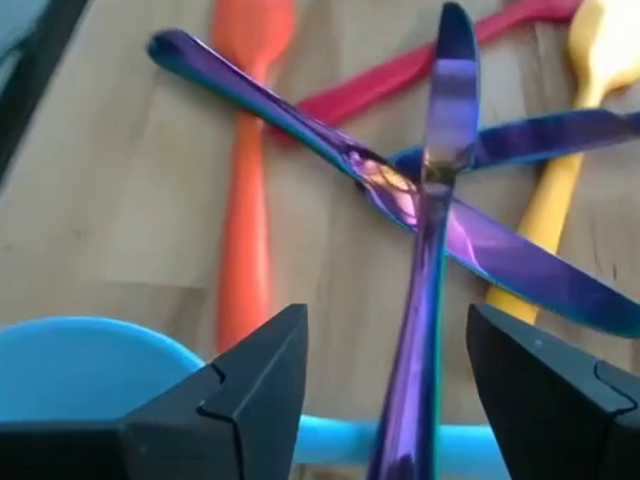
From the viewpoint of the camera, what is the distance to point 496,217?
6.76 inches

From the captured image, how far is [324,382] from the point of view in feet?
0.49

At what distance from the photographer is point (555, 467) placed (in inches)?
2.65

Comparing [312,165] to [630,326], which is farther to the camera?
[312,165]

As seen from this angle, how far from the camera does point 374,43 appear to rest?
0.716 ft

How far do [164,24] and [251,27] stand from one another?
48 mm

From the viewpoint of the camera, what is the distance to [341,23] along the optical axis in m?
0.23

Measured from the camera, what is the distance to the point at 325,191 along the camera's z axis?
0.18m

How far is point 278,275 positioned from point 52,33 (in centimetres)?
18.0

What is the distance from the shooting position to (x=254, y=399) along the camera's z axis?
0.06 metres

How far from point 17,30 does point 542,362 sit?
0.917ft

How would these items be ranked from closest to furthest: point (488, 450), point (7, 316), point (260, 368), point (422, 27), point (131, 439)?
1. point (131, 439)
2. point (260, 368)
3. point (488, 450)
4. point (7, 316)
5. point (422, 27)

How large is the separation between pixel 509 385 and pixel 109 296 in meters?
0.14

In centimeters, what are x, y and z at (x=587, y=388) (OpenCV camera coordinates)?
(3.8, 2.1, 6.2)

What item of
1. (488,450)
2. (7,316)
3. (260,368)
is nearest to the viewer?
(260,368)

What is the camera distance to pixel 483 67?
0.21m

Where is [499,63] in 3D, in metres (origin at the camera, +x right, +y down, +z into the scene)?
(0.083, -0.082, 0.207)

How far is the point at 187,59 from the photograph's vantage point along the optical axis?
20.4 centimetres

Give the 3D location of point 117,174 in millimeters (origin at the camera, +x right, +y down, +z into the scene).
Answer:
(-83, -27, 194)

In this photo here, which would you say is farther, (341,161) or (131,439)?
(341,161)

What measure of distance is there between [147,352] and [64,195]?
89mm

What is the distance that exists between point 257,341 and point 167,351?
0.226ft

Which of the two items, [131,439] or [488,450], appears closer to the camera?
[131,439]
